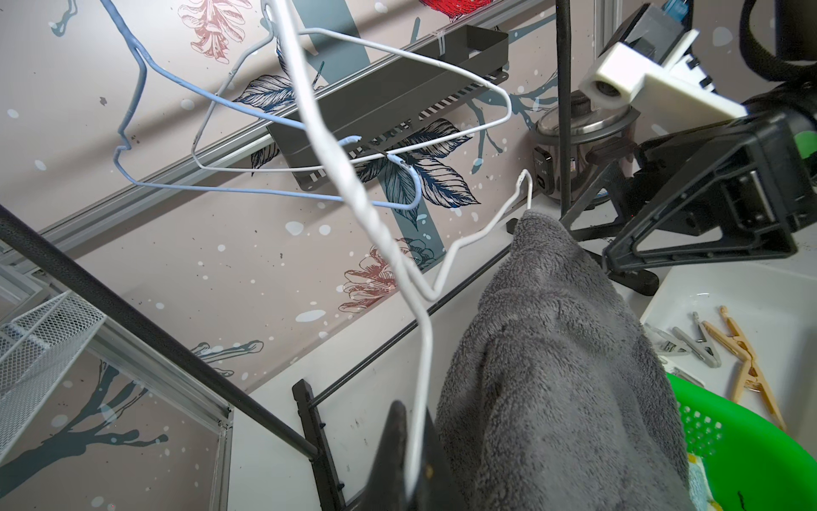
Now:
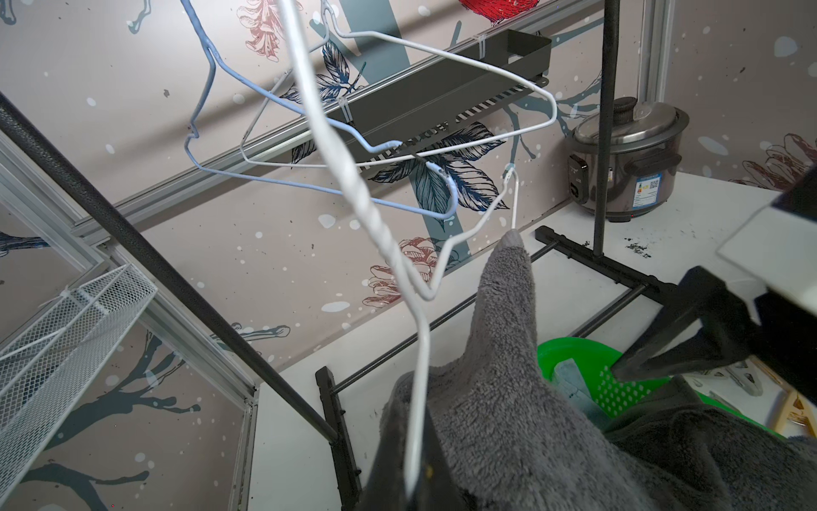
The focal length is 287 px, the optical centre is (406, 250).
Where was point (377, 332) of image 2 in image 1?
[355, 338]
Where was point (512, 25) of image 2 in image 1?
[471, 21]
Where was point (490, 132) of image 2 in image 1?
[457, 128]
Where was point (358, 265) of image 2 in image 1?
[331, 271]
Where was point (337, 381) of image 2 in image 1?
[315, 393]
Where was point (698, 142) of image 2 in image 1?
[651, 129]
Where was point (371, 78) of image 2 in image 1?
[330, 78]
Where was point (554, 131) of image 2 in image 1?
[519, 124]
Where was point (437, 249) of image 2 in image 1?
[413, 248]
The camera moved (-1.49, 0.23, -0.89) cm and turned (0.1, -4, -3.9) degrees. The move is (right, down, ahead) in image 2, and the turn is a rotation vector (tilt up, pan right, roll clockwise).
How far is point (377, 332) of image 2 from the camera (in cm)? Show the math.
Match in image 1: (355, 338)
Lens distortion: small
Without the rotation = (355, 338) rotated by (-0.1, 4, 3.9) degrees = (370, 335)
Shift in x = 370 - 377 = -7 px, too small to triangulate
Estimated depth ≈ 65.0 cm
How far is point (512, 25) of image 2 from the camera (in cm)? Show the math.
Match in image 1: (471, 21)
Lens distortion: small, but non-square pixels can throw off triangulation
Estimated depth ≈ 55.2 cm
